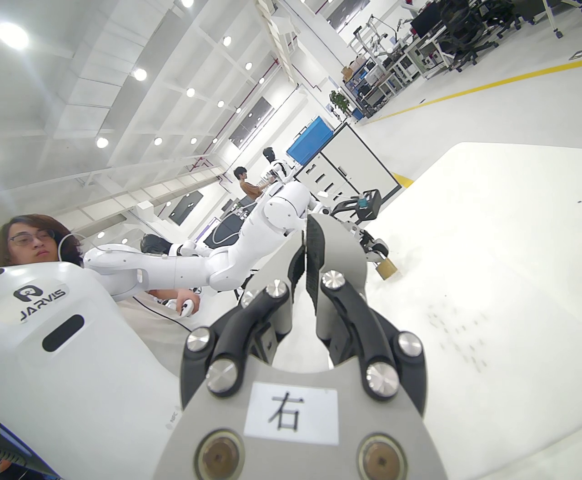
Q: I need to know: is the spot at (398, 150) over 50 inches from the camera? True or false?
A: True.
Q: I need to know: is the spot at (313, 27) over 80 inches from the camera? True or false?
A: True.
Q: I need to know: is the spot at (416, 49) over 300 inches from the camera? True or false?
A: False.
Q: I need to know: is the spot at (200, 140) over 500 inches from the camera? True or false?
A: False.
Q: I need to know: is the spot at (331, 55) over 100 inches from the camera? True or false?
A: True.
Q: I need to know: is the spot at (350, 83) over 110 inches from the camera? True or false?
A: True.
